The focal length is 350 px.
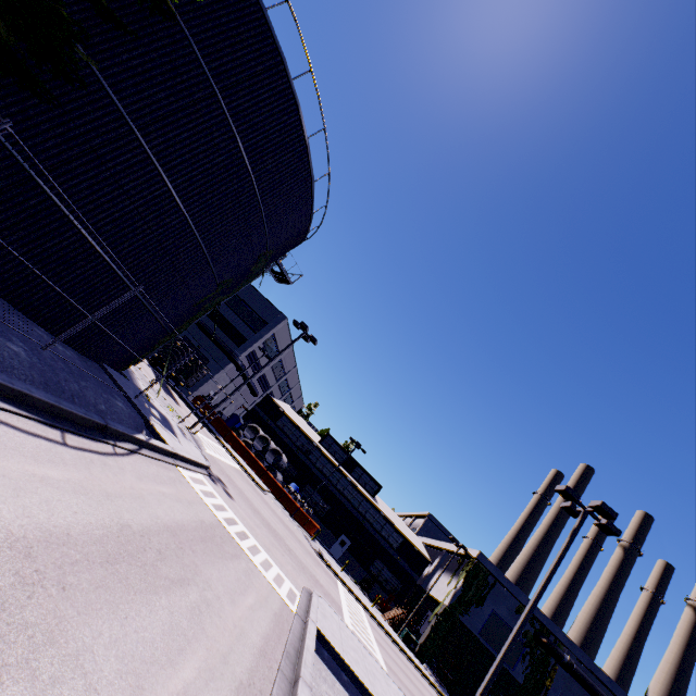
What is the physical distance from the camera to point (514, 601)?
33.3 meters

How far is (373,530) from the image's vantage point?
4328 centimetres

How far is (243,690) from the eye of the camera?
5.65m

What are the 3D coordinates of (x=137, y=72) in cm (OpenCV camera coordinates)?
(-634, -831, 1048)

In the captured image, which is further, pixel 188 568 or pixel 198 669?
pixel 188 568

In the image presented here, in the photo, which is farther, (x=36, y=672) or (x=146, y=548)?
(x=146, y=548)

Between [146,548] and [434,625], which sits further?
[434,625]

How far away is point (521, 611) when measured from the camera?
1296 inches

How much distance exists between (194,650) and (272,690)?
6.90ft

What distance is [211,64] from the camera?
11578 millimetres

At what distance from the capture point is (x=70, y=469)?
641 centimetres

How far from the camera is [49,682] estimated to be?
3.20m

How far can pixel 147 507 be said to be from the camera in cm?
799

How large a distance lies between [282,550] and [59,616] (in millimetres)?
15936

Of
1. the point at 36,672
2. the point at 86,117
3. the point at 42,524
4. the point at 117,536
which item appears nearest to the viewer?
the point at 36,672

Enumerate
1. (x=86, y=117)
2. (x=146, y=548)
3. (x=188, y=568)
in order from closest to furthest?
(x=146, y=548), (x=188, y=568), (x=86, y=117)

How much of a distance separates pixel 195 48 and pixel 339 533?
4746 cm

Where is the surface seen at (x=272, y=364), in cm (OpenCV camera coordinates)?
(-1106, 247, 5094)

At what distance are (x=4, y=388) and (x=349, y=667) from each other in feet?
39.3

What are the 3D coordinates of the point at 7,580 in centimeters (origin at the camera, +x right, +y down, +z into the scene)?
(-355, 242, 363)

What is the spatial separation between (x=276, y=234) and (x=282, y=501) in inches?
1130

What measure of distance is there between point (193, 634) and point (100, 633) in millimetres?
2057

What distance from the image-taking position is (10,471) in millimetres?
4973
